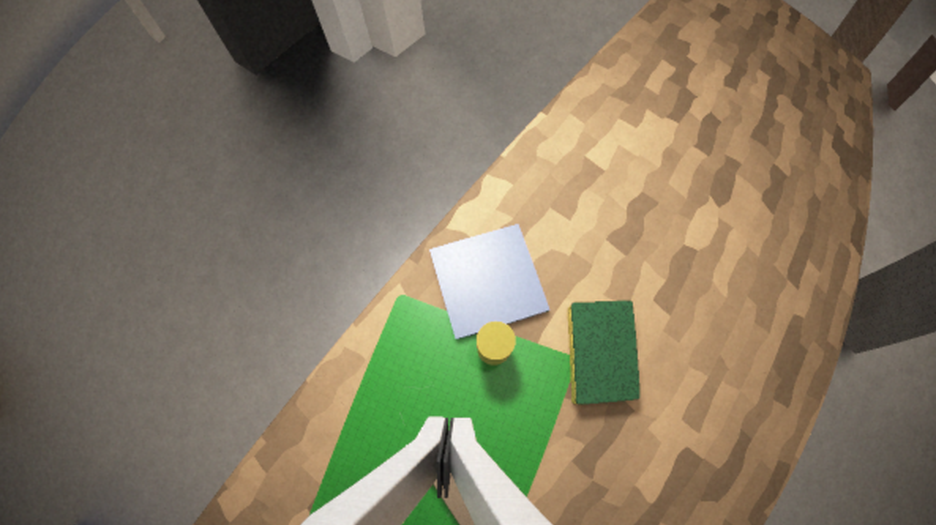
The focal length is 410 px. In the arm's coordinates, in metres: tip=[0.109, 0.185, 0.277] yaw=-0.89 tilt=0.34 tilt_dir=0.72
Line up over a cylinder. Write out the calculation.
Cylinder: pixel (494, 342)
Spot straight below the gripper: (470, 410)
Error right in the picture ≈ 0.024 m
Error up in the picture ≈ 0.067 m
Picture right, in the arm's axes = (cos(yaw), sin(yaw)) = (cos(-0.89), sin(-0.89)) = (0.629, -0.777)
Picture up, in the arm's axes = (-sin(yaw), cos(yaw)) = (0.777, 0.629)
Move = error right × picture right + error up × picture up = 0.024 × (0.629, -0.777) + 0.067 × (0.777, 0.629) = (0.067, 0.023) m
Goal = tip + move = (0.109, 0.185) + (0.067, 0.023) = (0.176, 0.208) m
Length of the move = √(0.067² + 0.023²) = 0.071 m
Already lined up (within 0.02 m)? 0.071 ≥ 0.02, so no
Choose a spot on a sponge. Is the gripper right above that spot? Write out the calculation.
Sponge: pixel (603, 352)
Spot straight below the gripper: (470, 410)
Error right in the picture ≈ 0.143 m
Error up in the picture ≈ 0.059 m
Picture right, in the arm's axes = (cos(yaw), sin(yaw)) = (cos(-0.89), sin(-0.89)) = (0.629, -0.777)
Picture up, in the arm's axes = (-sin(yaw), cos(yaw)) = (0.777, 0.629)
Move = error right × picture right + error up × picture up = 0.143 × (0.629, -0.777) + 0.059 × (0.777, 0.629) = (0.136, -0.074) m
Goal = tip + move = (0.109, 0.185) + (0.136, -0.074) = (0.245, 0.111) m
Length of the move = √(0.136² + (-0.074)²) = 0.155 m
Lined up (within 0.02 m)? 0.155 ≥ 0.02, so no
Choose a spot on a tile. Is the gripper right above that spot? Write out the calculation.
Tile: pixel (488, 281)
Spot straight below the gripper: (470, 410)
Error right in the picture ≈ 0.019 m
Error up in the picture ≈ 0.144 m
Picture right, in the arm's axes = (cos(yaw), sin(yaw)) = (cos(-0.89), sin(-0.89)) = (0.629, -0.777)
Picture up, in the arm's axes = (-sin(yaw), cos(yaw)) = (0.777, 0.629)
Move = error right × picture right + error up × picture up = 0.019 × (0.629, -0.777) + 0.144 × (0.777, 0.629) = (0.124, 0.076) m
Goal = tip + move = (0.109, 0.185) + (0.124, 0.076) = (0.233, 0.261) m
Length of the move = √(0.124² + 0.076²) = 0.145 m
Lined up (within 0.02 m)? 0.145 ≥ 0.02, so no
